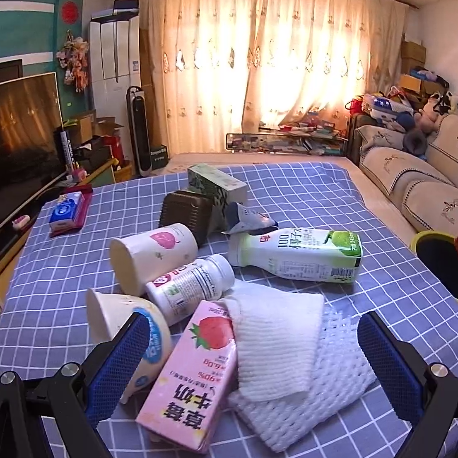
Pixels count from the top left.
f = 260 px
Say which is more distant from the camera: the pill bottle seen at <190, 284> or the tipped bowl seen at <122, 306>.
pill bottle
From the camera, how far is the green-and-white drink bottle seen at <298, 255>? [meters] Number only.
0.268
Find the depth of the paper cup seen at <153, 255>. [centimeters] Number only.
23.8
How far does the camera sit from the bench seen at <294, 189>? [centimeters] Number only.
48.2
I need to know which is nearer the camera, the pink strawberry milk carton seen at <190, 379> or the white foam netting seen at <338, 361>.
pink strawberry milk carton
